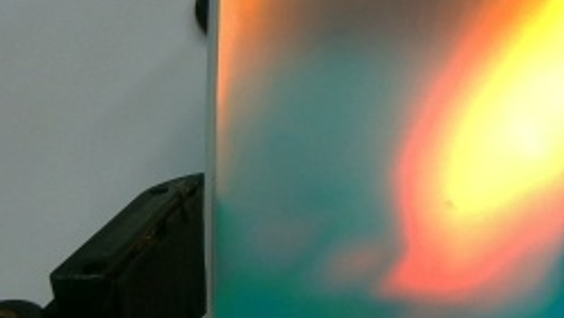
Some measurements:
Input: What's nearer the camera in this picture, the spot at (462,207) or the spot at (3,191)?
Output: The spot at (462,207)
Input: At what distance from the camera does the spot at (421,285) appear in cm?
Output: 7.8 cm
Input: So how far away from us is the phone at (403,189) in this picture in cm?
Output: 7.9 cm
